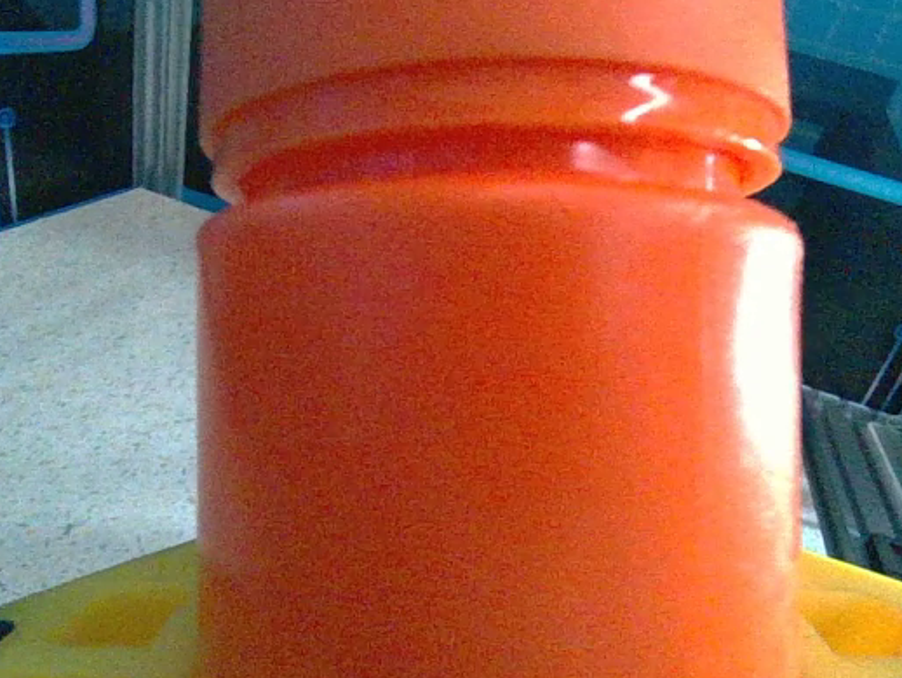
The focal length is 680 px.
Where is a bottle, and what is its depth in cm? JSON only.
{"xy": [500, 379], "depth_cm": 4.6}
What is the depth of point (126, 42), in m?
0.679
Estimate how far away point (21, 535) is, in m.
0.329
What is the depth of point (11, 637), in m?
0.059
